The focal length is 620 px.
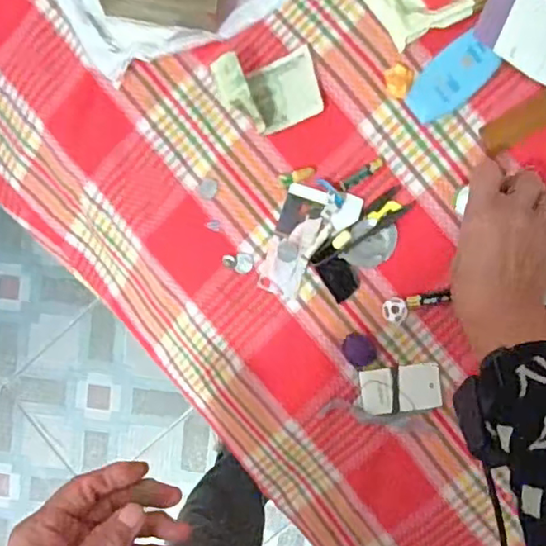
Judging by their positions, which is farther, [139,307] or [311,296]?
[139,307]

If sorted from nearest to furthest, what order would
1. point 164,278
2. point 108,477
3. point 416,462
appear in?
1. point 108,477
2. point 416,462
3. point 164,278

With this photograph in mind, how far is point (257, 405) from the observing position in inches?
23.59

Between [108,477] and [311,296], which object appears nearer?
[108,477]

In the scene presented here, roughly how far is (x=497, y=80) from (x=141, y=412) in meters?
0.975

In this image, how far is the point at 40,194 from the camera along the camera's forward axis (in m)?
0.684

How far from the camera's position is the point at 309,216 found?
1.917 feet

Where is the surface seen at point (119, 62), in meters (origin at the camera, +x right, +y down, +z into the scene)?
(-0.141, -0.188, 0.637)

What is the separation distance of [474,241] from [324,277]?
14.8 centimetres

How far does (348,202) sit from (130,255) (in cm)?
22.2

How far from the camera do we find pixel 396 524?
560 millimetres

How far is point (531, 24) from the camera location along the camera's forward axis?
559mm

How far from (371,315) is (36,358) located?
100.0 centimetres

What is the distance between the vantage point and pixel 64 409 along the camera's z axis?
4.370ft

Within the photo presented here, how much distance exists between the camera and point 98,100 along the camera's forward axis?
0.638m

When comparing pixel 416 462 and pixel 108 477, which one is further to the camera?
pixel 416 462

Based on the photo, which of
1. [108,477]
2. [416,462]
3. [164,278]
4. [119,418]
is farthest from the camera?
[119,418]

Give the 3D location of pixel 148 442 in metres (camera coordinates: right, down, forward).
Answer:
(-0.261, 0.362, 1.272)

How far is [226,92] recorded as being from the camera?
1.901 feet

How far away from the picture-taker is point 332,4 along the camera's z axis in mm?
606

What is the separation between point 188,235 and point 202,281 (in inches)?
1.75

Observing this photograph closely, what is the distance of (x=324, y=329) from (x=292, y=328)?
31 mm

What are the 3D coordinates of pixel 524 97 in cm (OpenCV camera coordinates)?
(22.1, -14.7, 56.6)
